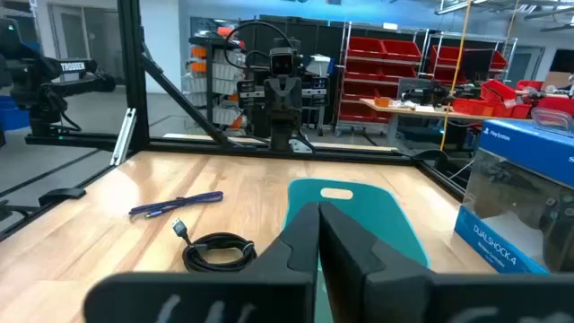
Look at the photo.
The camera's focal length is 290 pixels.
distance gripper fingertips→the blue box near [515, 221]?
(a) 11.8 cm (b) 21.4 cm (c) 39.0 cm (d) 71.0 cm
(c) 39.0 cm

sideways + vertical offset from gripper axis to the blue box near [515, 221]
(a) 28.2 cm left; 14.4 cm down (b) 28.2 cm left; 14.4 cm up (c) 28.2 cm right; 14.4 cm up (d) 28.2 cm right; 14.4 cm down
(d) 28.2 cm right; 14.4 cm down

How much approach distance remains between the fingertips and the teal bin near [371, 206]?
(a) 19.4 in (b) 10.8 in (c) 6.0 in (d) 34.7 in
(b) 10.8 in

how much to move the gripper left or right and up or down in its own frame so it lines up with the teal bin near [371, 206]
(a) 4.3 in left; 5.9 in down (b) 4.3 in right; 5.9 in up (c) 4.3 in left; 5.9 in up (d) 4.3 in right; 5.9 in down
(d) 4.3 in right; 5.9 in down

